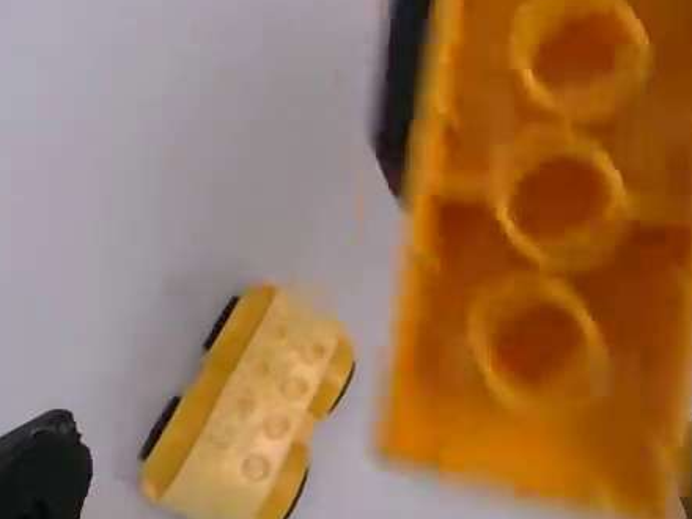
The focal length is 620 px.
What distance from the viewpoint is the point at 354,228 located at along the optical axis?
1.059 feet

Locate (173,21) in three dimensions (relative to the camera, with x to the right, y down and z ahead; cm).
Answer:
(-9.3, -12.8, 32.8)

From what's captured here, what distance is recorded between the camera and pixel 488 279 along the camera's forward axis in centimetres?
7.2

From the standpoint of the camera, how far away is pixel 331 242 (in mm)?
315

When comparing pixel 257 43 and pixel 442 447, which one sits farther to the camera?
pixel 257 43

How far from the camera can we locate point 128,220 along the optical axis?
11.17 inches

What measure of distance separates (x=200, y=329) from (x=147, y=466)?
0.065m

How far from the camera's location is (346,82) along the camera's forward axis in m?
0.354

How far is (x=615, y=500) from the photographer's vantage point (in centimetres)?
6.2

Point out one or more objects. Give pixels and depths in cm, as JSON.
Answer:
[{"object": "block", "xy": [552, 222], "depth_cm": 7.0}]

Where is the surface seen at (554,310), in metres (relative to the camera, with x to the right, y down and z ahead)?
(0.023, 0.006, 0.068)

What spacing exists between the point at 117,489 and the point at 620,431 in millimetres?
230

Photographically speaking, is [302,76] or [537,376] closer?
[537,376]

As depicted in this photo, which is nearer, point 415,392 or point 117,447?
point 415,392

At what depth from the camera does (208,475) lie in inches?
8.85

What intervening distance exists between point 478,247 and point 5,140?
26.9 centimetres

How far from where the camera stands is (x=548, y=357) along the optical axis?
68 mm

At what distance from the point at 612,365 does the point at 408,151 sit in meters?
0.035
